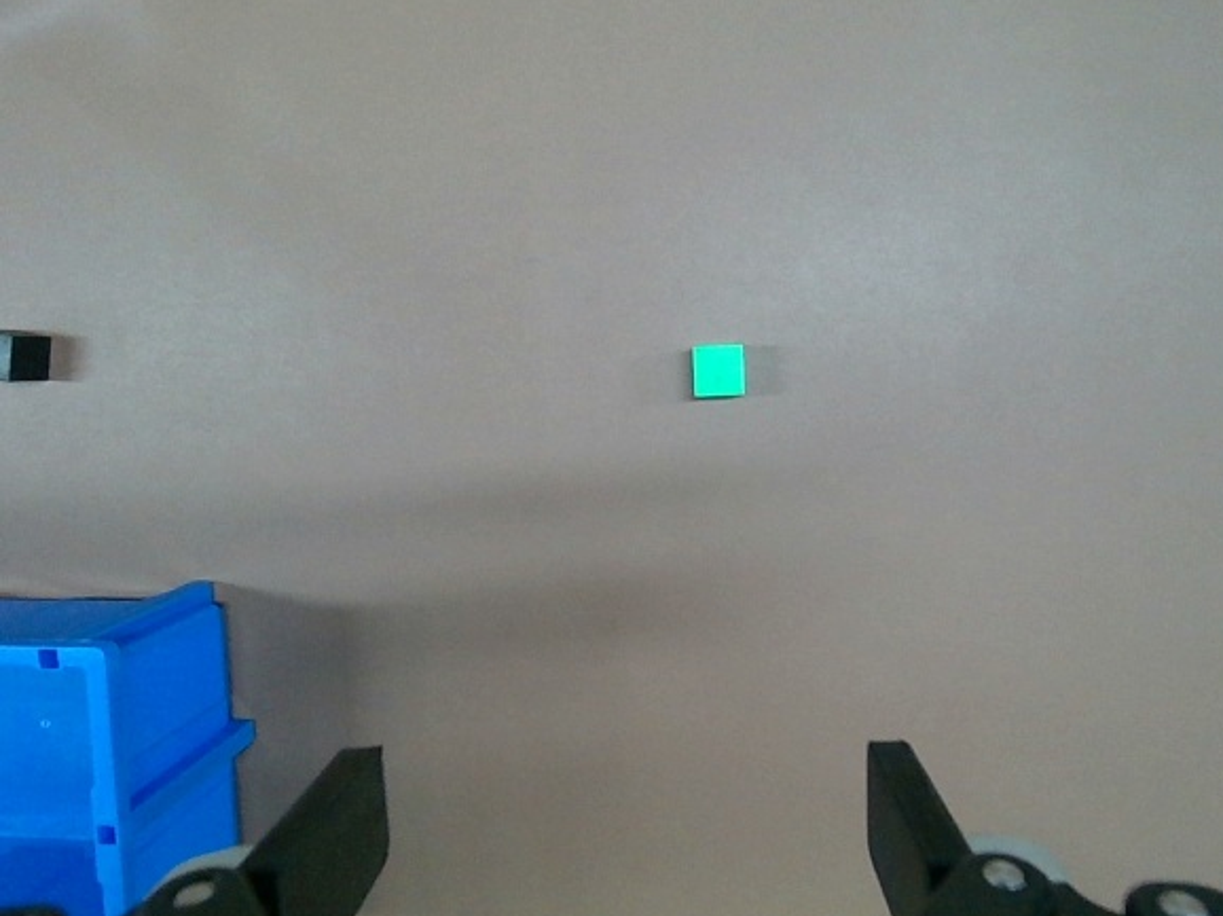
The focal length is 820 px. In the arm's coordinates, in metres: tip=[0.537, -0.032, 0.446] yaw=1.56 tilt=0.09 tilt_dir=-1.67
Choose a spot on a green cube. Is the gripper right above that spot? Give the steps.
Green cube: at (720, 371)
Spot straight below the gripper: (717, 475)
Offset right in the image ≈ 0.003 m
Offset up in the image ≈ 0.076 m
Image right, in the arm's axes = (cos(yaw), sin(yaw)) = (cos(1.56), sin(1.56)) = (0.011, 1.000)
Image up, in the arm's axes = (-sin(yaw), cos(yaw)) = (-1.000, 0.011)
Move = offset right * image right + offset up * image up = 0.003 * (0.011, 1.000) + 0.076 * (-1.000, 0.011) = (-0.076, 0.004) m
New position = tip + move = (0.537, -0.032) + (-0.076, 0.004) = (0.461, -0.028) m
Length of the move = sqrt((-0.076)^2 + 0.004^2) = 0.076 m
Lined up (within 0.02 m)? 0.076 >= 0.02, so no
